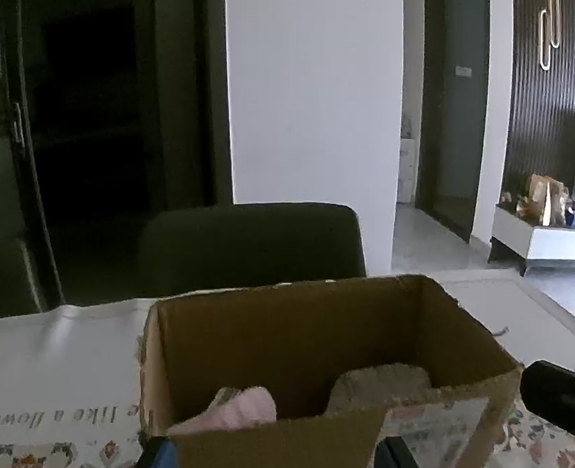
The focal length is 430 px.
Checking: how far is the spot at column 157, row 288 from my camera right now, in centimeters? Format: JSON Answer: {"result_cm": 66.4}
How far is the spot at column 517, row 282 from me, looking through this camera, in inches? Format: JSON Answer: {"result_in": 27.3}
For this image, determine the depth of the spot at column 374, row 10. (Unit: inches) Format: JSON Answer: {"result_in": 51.7}
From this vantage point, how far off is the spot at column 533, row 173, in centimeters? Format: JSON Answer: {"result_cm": 249.8}
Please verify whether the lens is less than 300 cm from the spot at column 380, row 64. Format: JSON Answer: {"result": true}
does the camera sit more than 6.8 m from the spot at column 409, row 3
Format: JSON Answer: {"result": false}
